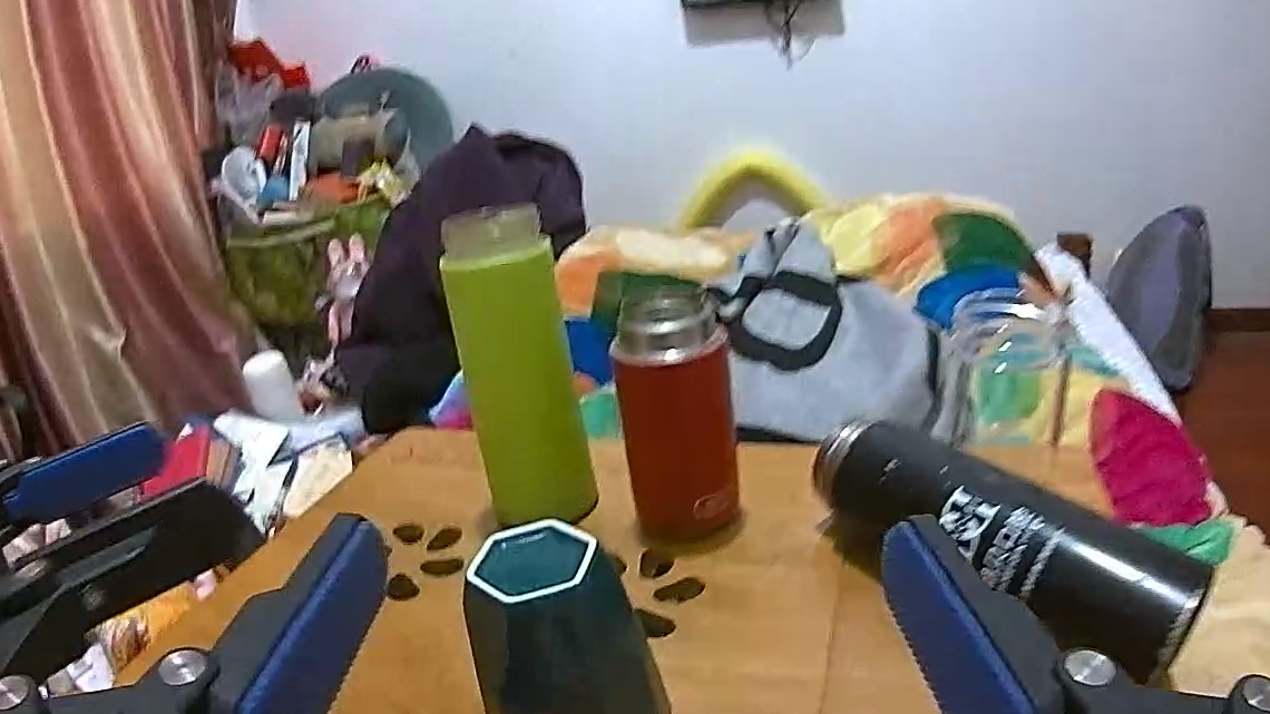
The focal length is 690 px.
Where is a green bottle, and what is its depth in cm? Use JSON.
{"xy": [498, 280], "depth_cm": 34.6}
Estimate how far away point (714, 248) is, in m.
1.113
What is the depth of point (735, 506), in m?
0.376
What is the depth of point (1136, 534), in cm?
21.2
